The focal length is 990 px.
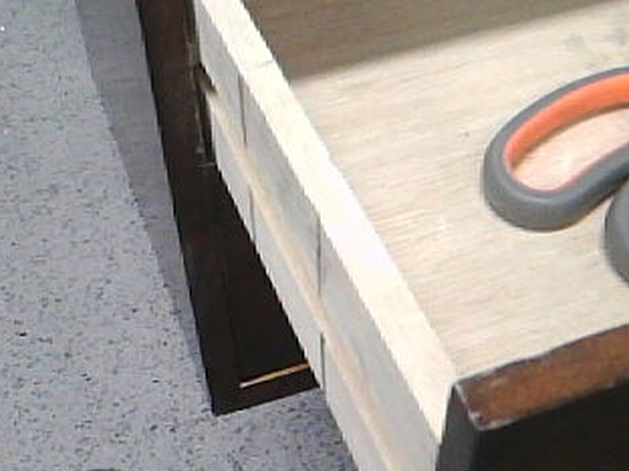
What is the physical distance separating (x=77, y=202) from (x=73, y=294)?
0.063 m

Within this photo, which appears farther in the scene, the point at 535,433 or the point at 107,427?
the point at 107,427

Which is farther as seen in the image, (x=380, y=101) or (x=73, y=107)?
(x=73, y=107)

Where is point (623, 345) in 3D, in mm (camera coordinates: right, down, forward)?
(47, 17, 152)

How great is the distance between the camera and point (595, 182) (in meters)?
0.268

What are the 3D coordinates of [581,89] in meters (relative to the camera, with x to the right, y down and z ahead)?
(0.077, -0.042, 0.290)

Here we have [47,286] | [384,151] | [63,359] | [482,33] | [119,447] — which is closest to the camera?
[384,151]

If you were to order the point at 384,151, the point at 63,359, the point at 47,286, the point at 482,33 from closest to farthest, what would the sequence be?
the point at 384,151 < the point at 482,33 < the point at 63,359 < the point at 47,286

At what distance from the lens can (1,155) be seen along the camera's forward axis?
502 millimetres

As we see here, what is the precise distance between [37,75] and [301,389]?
10.76 inches

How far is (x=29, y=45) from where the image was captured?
1.898 feet

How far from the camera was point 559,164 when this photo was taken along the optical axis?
0.282 metres

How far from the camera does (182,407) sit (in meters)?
0.378

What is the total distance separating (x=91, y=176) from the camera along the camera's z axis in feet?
1.596

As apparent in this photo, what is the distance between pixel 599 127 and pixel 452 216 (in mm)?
56

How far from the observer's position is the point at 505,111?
0.299 m

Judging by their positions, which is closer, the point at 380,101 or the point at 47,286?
the point at 380,101

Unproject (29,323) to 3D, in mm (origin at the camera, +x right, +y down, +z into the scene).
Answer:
(-119, 37, 415)

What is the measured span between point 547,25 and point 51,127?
0.939 ft

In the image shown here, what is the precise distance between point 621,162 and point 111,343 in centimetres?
22.3

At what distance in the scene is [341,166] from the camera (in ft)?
0.933

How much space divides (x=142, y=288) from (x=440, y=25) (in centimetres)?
18.0

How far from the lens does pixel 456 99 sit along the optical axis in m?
0.303
